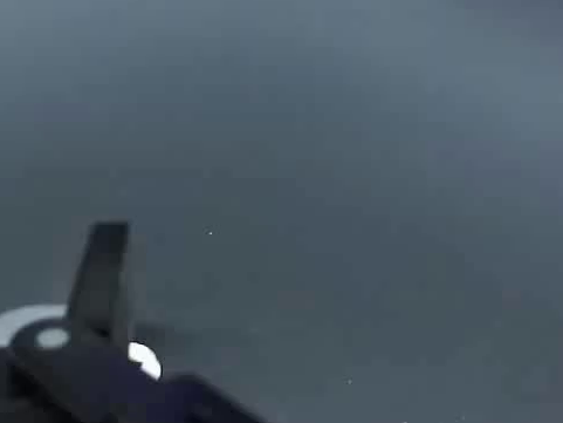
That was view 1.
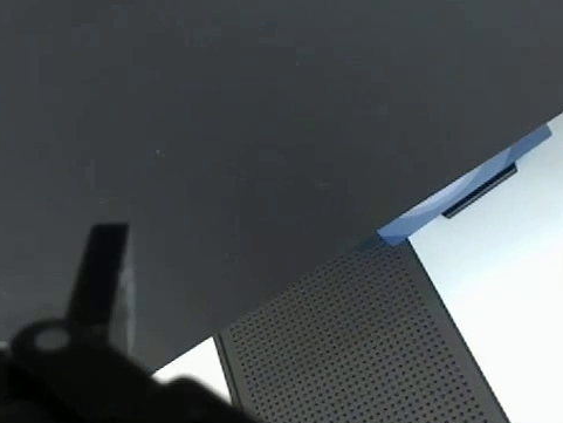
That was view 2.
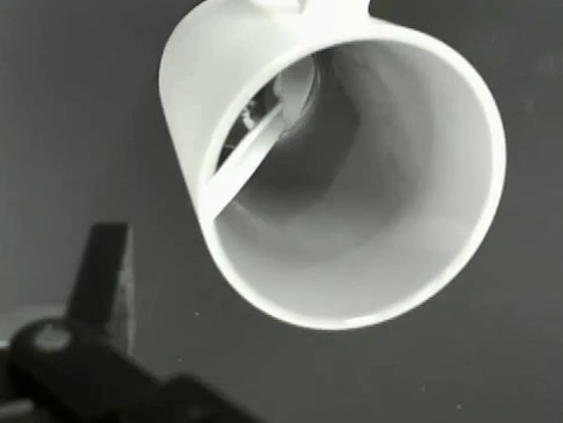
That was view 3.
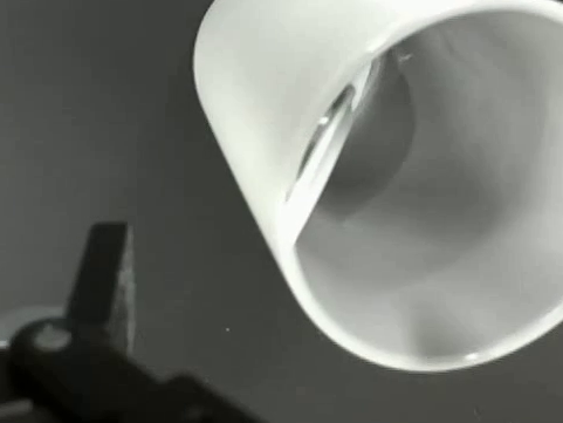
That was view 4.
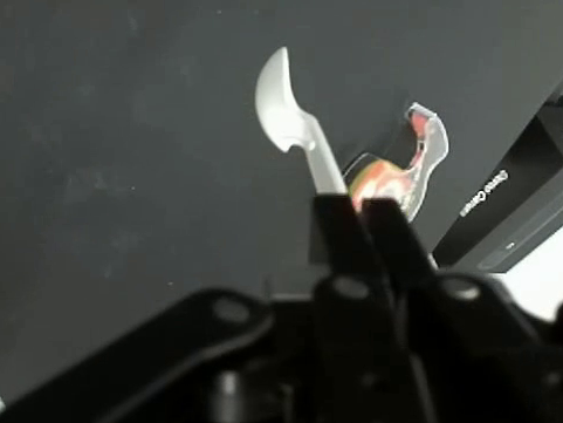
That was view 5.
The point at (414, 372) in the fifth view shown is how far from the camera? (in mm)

Roughly 104 mm

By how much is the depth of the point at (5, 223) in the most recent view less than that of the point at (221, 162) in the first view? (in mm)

239 mm

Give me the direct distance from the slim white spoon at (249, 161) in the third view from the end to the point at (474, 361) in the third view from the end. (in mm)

Roughly 231 mm

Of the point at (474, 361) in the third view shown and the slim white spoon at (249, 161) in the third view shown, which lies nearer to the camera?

The slim white spoon at (249, 161) in the third view shown

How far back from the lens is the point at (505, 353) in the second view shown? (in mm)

Roughly 1053 mm

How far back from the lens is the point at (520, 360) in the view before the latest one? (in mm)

Roughly 386 mm

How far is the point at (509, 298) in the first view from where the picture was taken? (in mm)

Roughly 659 mm

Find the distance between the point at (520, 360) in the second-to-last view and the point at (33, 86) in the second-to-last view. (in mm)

Roughly 238 mm

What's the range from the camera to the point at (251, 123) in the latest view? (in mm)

Roughly 442 mm

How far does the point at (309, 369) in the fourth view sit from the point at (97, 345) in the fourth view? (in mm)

Roughly 247 mm

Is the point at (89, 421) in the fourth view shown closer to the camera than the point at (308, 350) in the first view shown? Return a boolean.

True

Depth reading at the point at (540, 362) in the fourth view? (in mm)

Roughly 390 mm

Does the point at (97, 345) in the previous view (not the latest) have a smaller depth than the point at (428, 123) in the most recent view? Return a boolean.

True

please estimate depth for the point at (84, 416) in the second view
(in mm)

Roughly 98 mm

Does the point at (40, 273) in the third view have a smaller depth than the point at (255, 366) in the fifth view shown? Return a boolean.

False

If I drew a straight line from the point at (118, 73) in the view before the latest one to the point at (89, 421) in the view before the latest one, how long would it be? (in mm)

Roughly 202 mm

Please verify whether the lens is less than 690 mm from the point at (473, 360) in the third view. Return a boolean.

True

